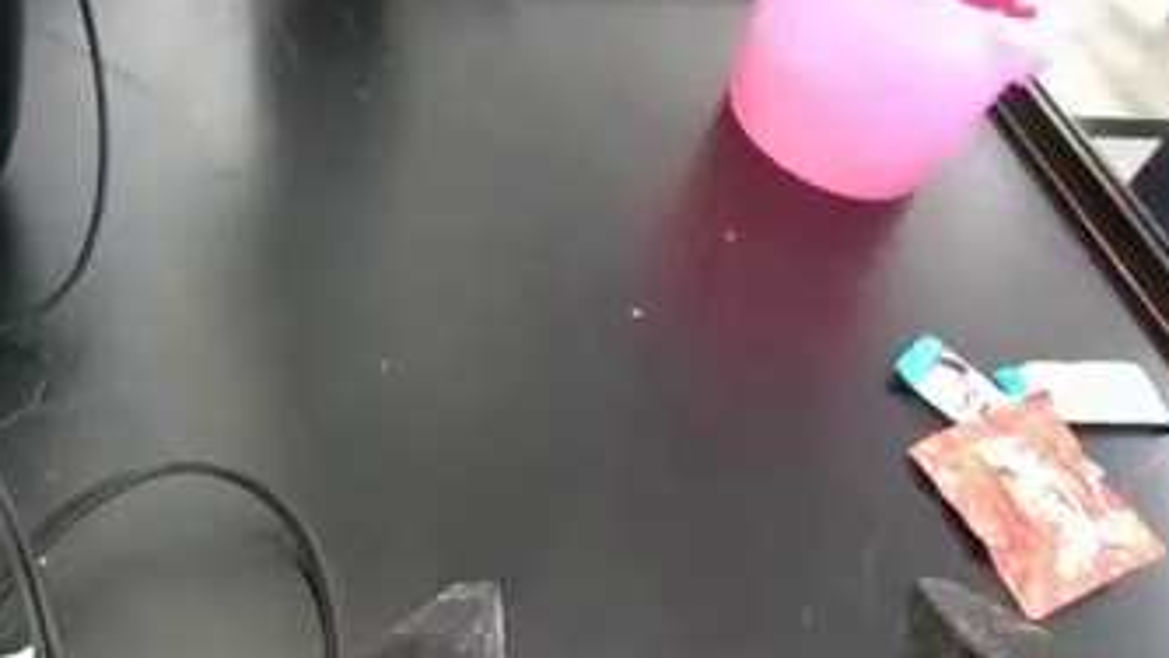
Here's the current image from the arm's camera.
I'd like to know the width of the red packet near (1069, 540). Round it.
Probably around 0.08 metres.
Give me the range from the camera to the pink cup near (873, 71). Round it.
It's roughly 0.50 metres from the lens.
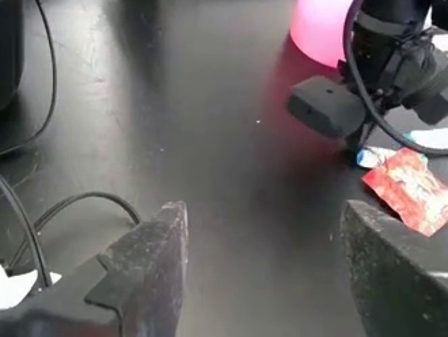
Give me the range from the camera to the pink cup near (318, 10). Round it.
It's roughly 0.52 metres from the lens.
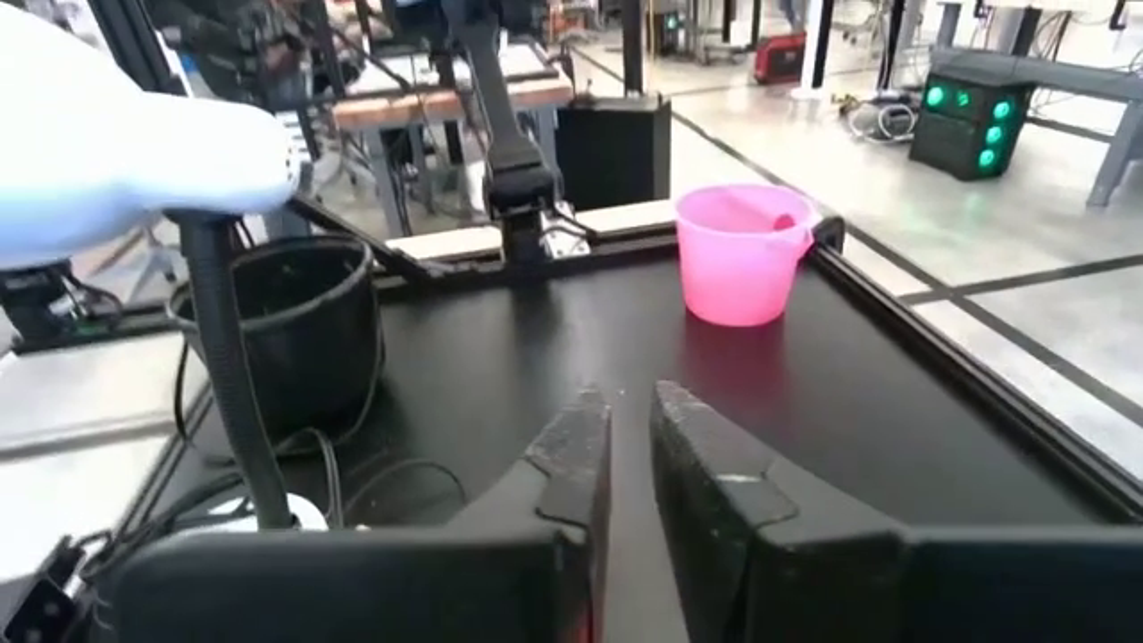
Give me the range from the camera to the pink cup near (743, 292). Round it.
It's roughly 0.60 metres from the lens.
